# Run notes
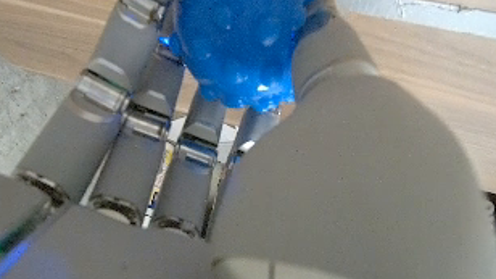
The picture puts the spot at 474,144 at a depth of 12.4 in.
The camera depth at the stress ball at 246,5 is 4.1 in.
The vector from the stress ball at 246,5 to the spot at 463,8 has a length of 5.4 in.
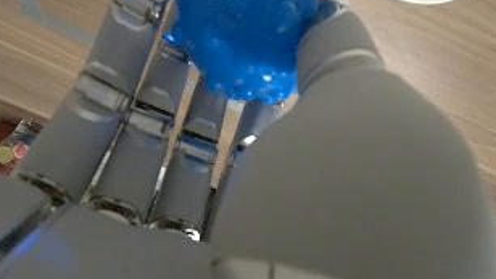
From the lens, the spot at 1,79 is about 19.7 in away.
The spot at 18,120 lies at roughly 30.9 in from the camera.
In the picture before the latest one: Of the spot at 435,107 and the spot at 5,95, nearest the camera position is the spot at 435,107.
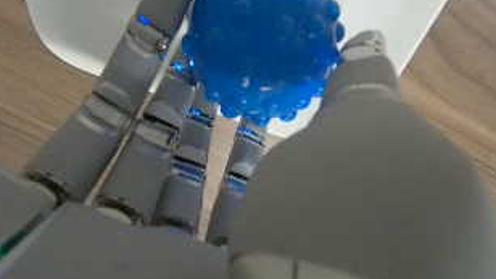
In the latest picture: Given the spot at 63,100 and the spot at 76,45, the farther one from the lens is the spot at 63,100.
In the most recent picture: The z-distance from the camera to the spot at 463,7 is 7.2 in.
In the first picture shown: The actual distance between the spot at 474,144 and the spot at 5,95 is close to 22.0 in.
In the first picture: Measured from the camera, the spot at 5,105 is 19.1 in away.
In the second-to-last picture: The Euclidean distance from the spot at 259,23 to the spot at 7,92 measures 21.9 in.
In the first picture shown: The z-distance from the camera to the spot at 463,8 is 7.3 in.
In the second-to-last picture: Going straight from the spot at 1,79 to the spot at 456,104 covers 22.2 in.
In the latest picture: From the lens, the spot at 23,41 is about 9.5 in away.
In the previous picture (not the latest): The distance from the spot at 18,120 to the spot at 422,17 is 32.7 in.
